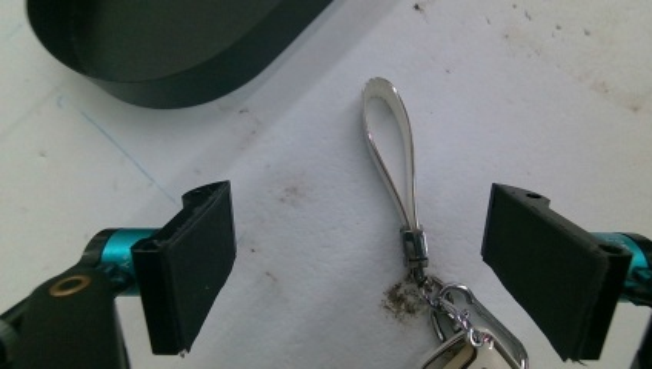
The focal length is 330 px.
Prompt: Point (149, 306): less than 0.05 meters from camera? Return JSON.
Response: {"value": false}

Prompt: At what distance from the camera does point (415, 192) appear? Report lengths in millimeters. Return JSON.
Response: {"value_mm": 157}

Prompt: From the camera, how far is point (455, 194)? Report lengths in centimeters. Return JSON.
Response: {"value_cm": 15.8}

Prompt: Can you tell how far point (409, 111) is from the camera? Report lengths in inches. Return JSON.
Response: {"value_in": 6.7}

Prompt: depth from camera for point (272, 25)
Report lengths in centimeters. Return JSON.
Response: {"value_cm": 17.0}

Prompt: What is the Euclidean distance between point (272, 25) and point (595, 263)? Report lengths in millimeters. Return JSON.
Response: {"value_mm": 164}

